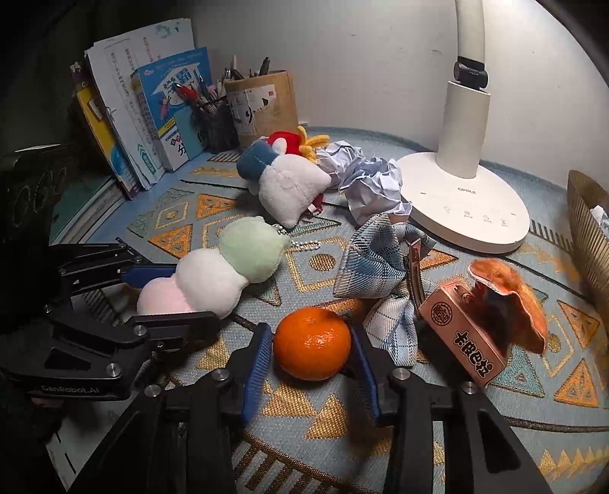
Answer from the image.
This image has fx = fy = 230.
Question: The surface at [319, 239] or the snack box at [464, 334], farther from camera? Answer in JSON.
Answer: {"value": "surface at [319, 239]"}

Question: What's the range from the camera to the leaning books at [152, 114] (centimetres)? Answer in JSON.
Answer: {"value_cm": 25.0}

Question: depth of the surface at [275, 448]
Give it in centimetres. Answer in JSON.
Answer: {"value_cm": 9.7}

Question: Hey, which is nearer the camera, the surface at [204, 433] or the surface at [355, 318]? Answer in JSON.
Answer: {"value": "surface at [204, 433]"}

